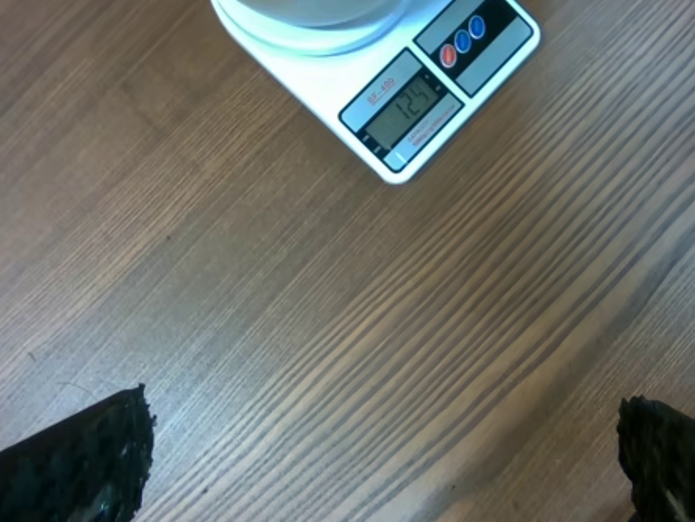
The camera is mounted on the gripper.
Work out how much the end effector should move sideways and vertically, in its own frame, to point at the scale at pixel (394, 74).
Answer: 0.1 in left, 1.0 in up
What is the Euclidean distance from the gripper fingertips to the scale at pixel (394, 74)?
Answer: approx. 10.9 in
